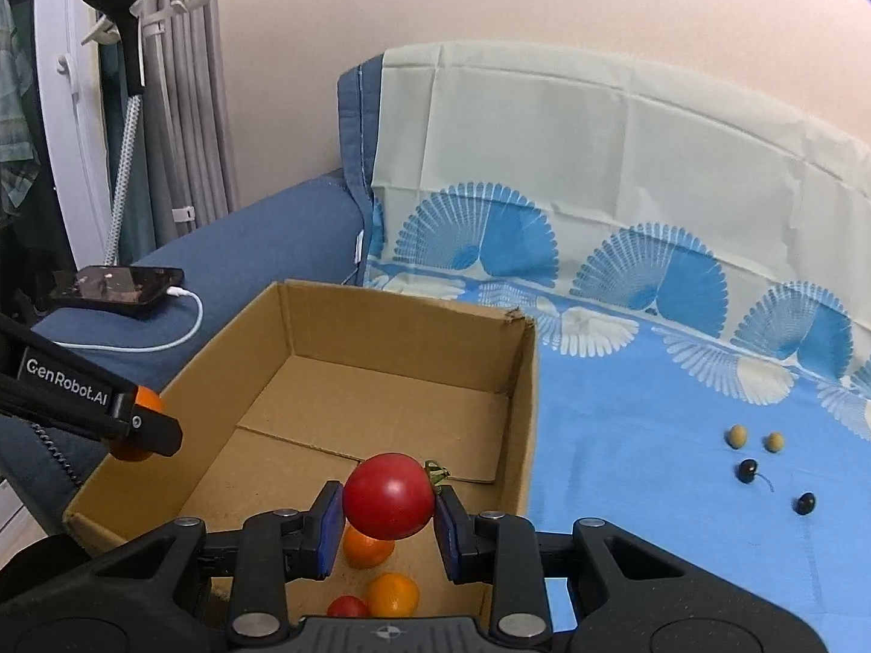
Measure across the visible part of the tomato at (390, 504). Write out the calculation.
Real size ≈ 2.7 cm
Endpoints: (372, 457), (403, 538)
Size in the image = sqrt((403 - 372)^2 + (538 - 457)^2) = 87 px
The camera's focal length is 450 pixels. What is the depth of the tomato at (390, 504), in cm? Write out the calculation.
Depth = focal length * real size / size in the image = 450 * 2.7 / 87 = 14.0 cm
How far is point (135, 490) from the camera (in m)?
0.31
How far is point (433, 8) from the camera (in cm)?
63.7
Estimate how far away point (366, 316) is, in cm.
48.5
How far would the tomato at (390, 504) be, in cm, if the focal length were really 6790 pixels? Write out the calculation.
Depth = focal length * real size / size in the image = 6790 * 2.7 / 87 = 210.7 cm
